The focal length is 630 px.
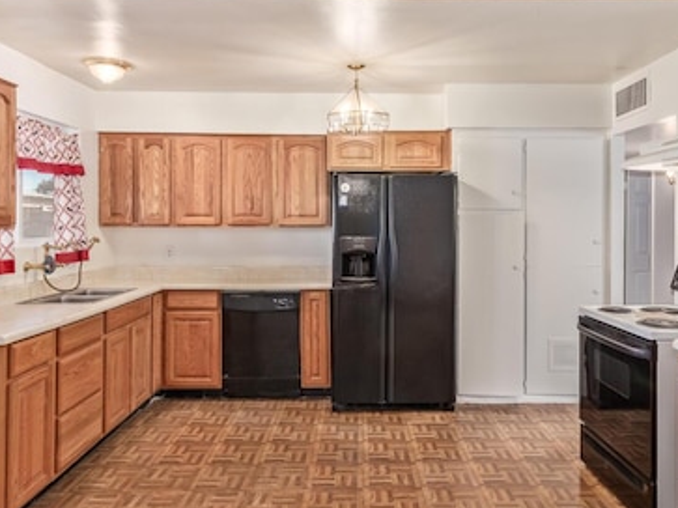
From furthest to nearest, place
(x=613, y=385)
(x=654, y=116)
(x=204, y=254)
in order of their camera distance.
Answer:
(x=204, y=254) > (x=654, y=116) > (x=613, y=385)

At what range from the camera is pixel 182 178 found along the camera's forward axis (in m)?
5.09

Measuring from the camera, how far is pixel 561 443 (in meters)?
3.88

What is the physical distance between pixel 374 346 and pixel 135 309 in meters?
1.69

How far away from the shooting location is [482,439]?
397 centimetres

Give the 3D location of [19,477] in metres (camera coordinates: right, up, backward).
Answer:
(-1.40, -0.98, -2.88)

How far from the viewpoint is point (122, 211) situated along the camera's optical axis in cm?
511

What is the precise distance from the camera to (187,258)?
17.8 ft

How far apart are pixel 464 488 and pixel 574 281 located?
2.09 metres

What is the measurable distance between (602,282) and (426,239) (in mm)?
1393

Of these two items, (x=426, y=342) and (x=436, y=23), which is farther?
(x=426, y=342)

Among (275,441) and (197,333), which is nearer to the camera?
(275,441)

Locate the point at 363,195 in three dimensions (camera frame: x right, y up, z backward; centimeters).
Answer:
(18, 44, -461)

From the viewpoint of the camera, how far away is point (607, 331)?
3.09 meters

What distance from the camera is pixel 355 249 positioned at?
15.1ft

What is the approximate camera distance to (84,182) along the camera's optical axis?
5.02 meters

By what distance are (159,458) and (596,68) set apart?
144 inches

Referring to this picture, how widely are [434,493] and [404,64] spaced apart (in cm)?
256

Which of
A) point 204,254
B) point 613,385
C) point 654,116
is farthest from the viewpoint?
point 204,254

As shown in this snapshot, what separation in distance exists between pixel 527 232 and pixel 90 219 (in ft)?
11.2

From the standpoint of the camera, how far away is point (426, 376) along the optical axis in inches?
181

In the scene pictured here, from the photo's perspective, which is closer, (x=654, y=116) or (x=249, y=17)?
(x=249, y=17)

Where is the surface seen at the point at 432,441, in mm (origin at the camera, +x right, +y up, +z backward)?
(586, -1167, -3975)
